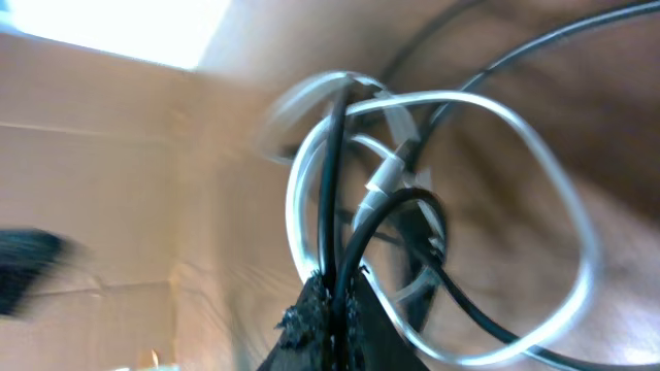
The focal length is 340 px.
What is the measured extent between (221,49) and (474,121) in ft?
1.749

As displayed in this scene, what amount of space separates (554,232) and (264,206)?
11.85 inches

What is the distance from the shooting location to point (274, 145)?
369mm

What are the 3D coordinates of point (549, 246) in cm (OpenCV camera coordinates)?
(9.0, 2.6, 13.5)

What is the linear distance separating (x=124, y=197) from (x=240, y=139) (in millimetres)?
567

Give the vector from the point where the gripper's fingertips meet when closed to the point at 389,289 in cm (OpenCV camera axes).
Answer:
(3.9, 3.2, 11.6)

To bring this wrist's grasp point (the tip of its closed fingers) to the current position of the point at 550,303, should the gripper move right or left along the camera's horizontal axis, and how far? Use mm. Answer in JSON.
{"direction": "right", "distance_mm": 90}

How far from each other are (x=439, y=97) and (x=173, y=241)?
35.17 inches

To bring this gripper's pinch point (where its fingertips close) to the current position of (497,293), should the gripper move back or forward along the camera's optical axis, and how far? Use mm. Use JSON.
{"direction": "forward", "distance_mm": 57}

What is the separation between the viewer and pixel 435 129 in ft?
0.612

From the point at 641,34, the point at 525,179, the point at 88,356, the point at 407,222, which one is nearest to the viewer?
the point at 641,34

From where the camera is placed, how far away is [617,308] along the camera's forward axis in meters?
0.116

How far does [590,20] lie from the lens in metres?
0.127

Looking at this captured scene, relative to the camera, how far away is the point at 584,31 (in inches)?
5.05

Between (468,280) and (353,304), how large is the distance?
0.111 metres

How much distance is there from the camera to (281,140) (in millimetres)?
356

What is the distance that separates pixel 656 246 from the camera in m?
0.109

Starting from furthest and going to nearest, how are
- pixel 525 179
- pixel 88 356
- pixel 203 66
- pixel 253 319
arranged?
pixel 88 356 → pixel 203 66 → pixel 253 319 → pixel 525 179

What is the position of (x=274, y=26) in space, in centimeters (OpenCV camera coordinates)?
(-6.0, -18.3, 38.6)

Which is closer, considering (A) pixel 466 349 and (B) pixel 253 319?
(A) pixel 466 349

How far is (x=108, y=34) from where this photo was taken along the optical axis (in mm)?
794

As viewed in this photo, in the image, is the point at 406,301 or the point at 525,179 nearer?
the point at 525,179

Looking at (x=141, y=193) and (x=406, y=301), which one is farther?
(x=141, y=193)

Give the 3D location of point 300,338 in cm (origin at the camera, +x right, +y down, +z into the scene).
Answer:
(-0.5, 3.1, 6.6)

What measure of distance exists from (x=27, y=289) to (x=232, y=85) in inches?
16.33

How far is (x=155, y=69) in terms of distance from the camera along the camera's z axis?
926 mm

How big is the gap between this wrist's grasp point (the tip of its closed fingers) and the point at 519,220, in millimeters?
100
